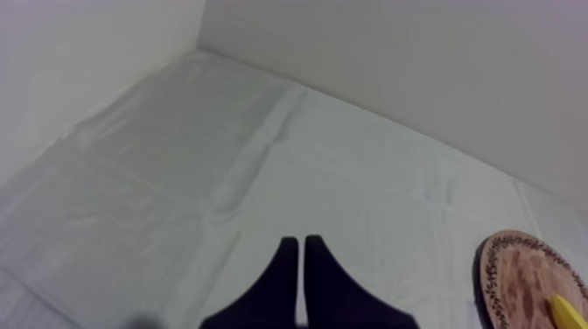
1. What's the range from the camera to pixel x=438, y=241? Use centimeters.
about 43.0 cm
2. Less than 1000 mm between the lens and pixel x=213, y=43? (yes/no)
yes
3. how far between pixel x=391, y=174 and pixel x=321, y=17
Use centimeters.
about 32.3 cm
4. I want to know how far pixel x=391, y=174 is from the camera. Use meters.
about 0.519 m
